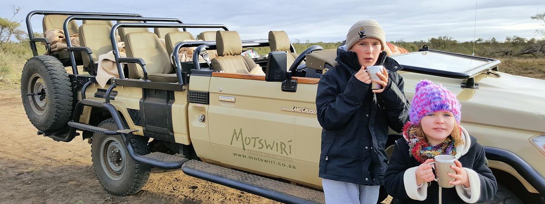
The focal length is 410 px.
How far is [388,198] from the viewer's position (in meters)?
5.00

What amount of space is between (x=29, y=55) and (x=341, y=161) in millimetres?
28907

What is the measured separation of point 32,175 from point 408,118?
563cm

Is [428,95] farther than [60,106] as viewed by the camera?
No

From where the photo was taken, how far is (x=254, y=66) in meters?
5.21

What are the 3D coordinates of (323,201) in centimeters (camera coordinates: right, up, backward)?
(40, -79, -326)

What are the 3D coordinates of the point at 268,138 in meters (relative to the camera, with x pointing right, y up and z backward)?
(-0.03, -0.32, -3.60)

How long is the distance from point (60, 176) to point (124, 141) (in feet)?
6.18

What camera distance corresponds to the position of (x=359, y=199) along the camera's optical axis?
2555mm

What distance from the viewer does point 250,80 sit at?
3.75 metres

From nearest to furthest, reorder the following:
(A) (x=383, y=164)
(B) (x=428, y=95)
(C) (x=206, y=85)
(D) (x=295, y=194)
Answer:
(B) (x=428, y=95), (A) (x=383, y=164), (D) (x=295, y=194), (C) (x=206, y=85)

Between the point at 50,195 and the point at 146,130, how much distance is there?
1.73 metres

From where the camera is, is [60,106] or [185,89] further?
[60,106]

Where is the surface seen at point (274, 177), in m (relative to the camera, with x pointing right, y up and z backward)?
(0.02, -0.69, -3.79)

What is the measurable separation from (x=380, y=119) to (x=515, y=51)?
881 inches

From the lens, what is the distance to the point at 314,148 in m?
3.31

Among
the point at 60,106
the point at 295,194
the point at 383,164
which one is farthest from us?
the point at 60,106

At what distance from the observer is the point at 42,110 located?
568cm

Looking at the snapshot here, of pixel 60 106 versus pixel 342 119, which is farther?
pixel 60 106

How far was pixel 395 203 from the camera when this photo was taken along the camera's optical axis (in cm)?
288

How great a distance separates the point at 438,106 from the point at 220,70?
9.82 ft

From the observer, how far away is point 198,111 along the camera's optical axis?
13.6 ft

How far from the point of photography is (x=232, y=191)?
5234 mm
